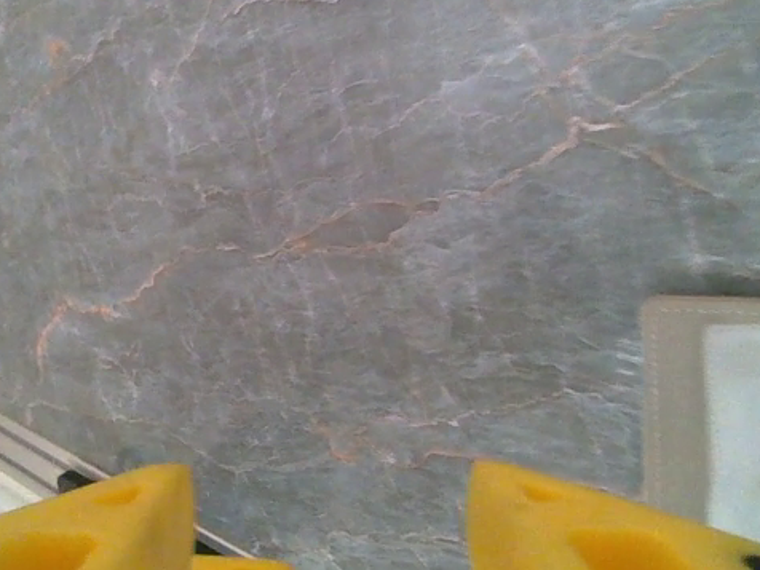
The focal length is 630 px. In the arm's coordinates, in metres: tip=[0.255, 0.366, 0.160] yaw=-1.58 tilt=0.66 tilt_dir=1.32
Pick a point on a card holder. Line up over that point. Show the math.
Card holder: at (669, 406)
Going straight down, the gripper lands at: (590, 260)
Gap right in the picture ≈ 0.030 m
Gap up in the picture ≈ -0.040 m
Picture right, in the arm's axes = (cos(yaw), sin(yaw)) = (cos(-1.58), sin(-1.58)) = (-0.009, -1.000)
Picture up, in the arm's axes = (-sin(yaw), cos(yaw)) = (1.000, -0.009)
Move = gap right · picture right + gap up · picture up = 0.030 · (-0.009, -1.000) + (-0.040) · (1.000, -0.009) = (-0.040, -0.030) m
Goal = tip + move = (0.255, 0.366) + (-0.040, -0.030) = (0.215, 0.336) m
Distance to move = √((-0.040)² + (-0.030)²) = 0.050 m
Lined up to begin with (within 0.02 m)? 0.050 ≥ 0.02, so no
